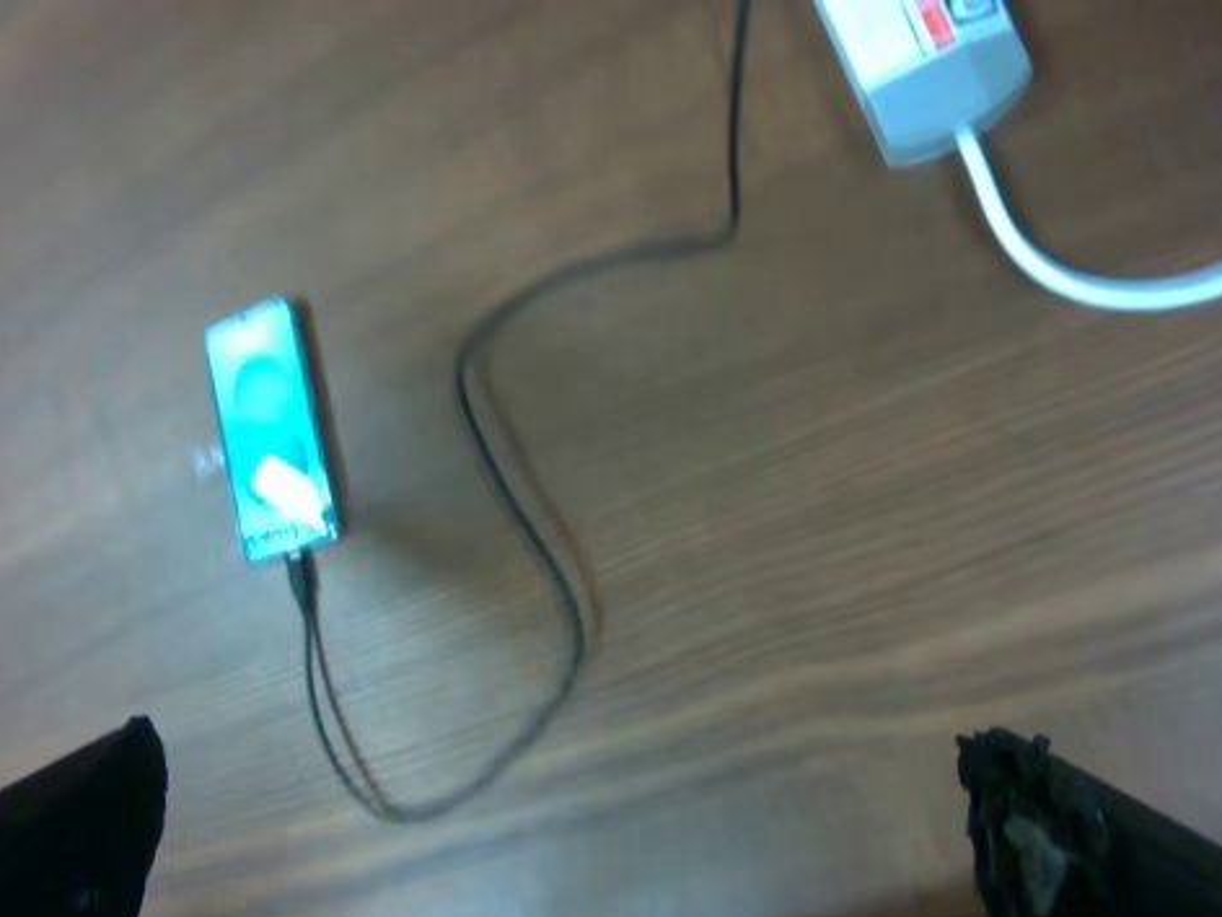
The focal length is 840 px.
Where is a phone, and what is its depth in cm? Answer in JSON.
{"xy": [262, 363], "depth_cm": 50.1}
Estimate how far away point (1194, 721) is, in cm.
33.0
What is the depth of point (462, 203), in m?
0.467
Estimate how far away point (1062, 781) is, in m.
0.079
